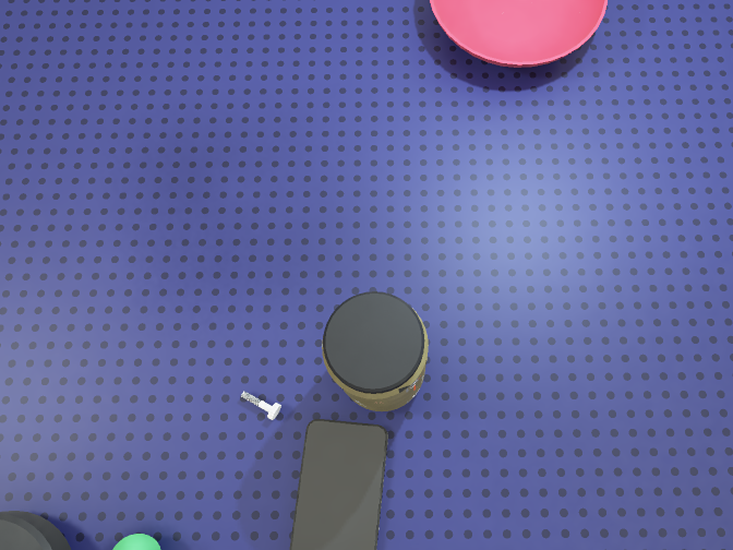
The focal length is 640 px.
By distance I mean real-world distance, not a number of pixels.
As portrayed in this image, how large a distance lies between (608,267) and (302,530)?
361 millimetres

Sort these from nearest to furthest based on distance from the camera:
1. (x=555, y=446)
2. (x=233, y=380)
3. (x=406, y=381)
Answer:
(x=406, y=381) → (x=555, y=446) → (x=233, y=380)

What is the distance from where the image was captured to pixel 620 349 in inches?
22.46

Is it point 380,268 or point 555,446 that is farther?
point 380,268

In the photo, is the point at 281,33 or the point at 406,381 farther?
the point at 281,33

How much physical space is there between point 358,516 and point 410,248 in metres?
0.244

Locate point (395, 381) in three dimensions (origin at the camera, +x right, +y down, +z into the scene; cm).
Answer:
(2.0, 7.2, 43.5)

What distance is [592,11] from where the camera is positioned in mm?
641

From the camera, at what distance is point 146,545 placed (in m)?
0.525

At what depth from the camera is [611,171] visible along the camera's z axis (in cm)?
62.0

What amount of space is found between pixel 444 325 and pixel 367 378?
169 mm

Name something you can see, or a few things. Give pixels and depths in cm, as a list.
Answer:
- bolt [263, 405]: 56.9 cm
- jar [376, 350]: 44.2 cm

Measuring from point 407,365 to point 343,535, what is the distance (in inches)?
7.47

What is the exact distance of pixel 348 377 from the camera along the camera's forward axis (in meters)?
0.438

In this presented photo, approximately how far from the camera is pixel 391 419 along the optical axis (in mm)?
568

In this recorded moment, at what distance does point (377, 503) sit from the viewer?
54.1 centimetres

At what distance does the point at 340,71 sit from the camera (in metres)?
0.670

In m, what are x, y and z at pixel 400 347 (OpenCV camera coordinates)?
(0.024, 0.050, 0.441)
